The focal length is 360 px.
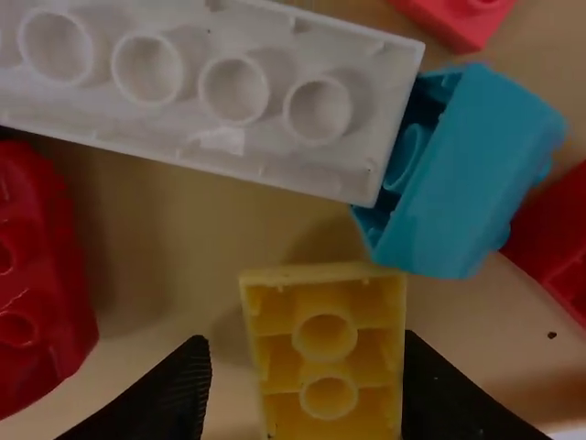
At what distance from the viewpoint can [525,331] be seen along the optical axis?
3.97 inches

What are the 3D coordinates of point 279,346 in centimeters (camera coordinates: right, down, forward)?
(-0.5, 2.9, 8.4)

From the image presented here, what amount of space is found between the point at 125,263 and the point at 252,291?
3.8 cm

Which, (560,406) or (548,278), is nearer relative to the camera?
(548,278)

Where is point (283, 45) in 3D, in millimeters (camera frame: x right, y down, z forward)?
(-3, -33, 66)

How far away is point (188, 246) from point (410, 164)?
0.059m

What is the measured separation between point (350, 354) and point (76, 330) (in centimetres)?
6.2

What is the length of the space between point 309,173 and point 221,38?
0.030 meters

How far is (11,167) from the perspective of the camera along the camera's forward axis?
6.9 centimetres

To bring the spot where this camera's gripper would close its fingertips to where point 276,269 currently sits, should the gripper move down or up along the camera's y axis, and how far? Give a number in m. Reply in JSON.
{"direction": "up", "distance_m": 0.023}

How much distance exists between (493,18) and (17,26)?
0.087 meters

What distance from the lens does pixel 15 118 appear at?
0.069 m

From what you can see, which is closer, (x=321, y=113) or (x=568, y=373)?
(x=321, y=113)

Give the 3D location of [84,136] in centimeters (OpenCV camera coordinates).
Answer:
(-4.3, -1.7, 7.0)

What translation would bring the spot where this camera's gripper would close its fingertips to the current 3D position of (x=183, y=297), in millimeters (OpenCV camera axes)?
(-32, -14, 2)

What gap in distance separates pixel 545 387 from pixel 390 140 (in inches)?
3.73

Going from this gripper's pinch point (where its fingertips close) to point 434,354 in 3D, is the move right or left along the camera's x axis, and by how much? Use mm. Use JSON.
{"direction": "right", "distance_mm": 28}

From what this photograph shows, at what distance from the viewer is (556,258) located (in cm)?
6.9

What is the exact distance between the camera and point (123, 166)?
0.280ft

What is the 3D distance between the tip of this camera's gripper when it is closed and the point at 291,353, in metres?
0.012

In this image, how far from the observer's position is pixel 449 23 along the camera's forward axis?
0.217 ft

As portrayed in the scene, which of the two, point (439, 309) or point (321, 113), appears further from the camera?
point (439, 309)

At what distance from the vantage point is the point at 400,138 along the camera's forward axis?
7.0cm

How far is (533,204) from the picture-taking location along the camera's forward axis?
83 millimetres

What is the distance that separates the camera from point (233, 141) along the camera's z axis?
7.1cm
